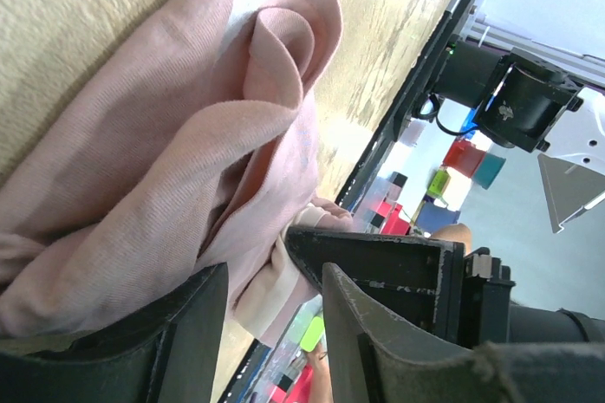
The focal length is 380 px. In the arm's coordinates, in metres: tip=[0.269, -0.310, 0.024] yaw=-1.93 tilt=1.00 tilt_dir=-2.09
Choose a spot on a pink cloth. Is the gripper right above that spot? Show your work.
Pink cloth: at (162, 184)
Going straight down, the gripper lands at: (244, 250)
Offset right in the image ≈ -0.024 m
Offset up in the image ≈ 0.076 m
Image right, in the arm's axes = (cos(yaw), sin(yaw)) = (cos(-1.93), sin(-1.93)) = (-0.352, -0.936)
Image up, in the arm's axes = (-sin(yaw), cos(yaw)) = (0.936, -0.352)
Move = offset right × image right + offset up × image up = -0.024 × (-0.352, -0.936) + 0.076 × (0.936, -0.352) = (0.080, -0.004) m
Goal = tip + move = (0.269, -0.310) + (0.080, -0.004) = (0.349, -0.314) m
Length of the move = √(0.080² + (-0.004)²) = 0.080 m
Lined up (within 0.02 m)? 0.080 ≥ 0.02, so no
